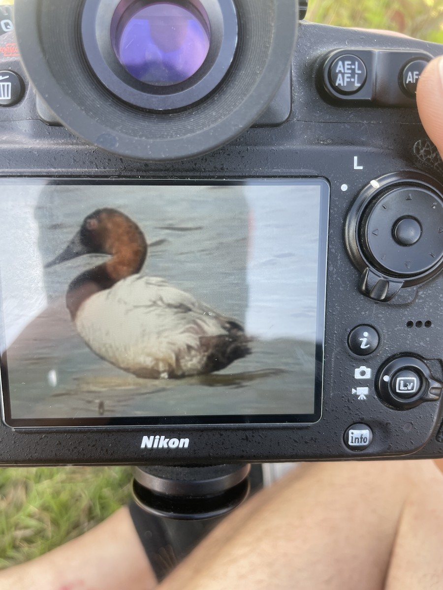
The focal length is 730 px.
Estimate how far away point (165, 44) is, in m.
0.139
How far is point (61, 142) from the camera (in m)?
0.148
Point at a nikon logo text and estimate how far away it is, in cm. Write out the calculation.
Pixel: (163, 442)
Edges: (142, 442), (188, 443)
Apparent size = √((188 - 142)² + (443 - 442)²) = 46 px
True size ≈ 1.0 cm
Distance from the camera = focal length · true size / apparent size = 730 · 1.0 / 46 = 15.9 cm
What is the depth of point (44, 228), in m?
0.149
